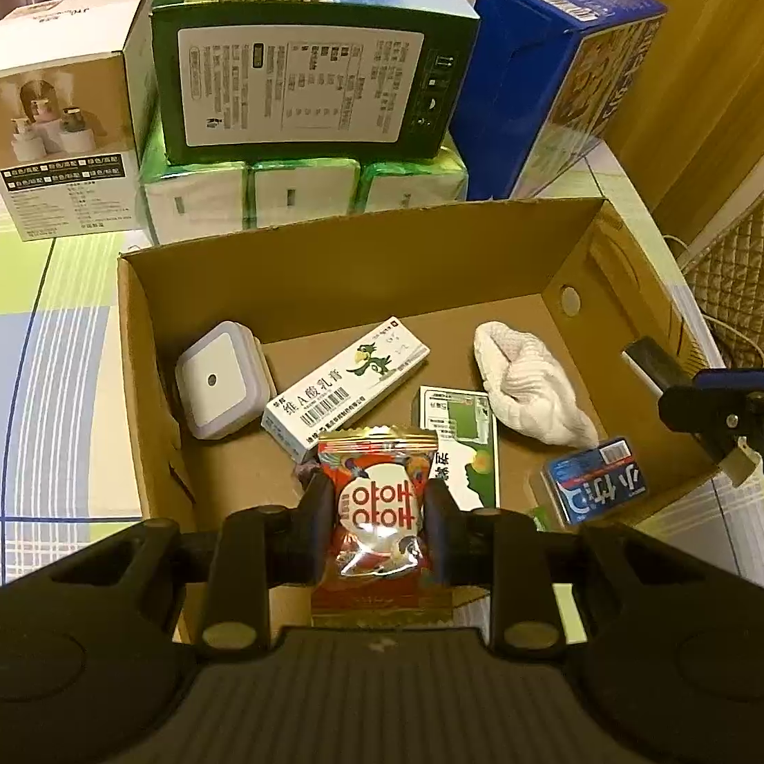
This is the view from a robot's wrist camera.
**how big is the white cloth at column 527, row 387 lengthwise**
10.1 cm

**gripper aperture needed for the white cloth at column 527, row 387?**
5.6 cm

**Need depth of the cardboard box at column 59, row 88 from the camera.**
26.6 cm

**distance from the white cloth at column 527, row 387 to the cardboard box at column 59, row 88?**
38.7 cm

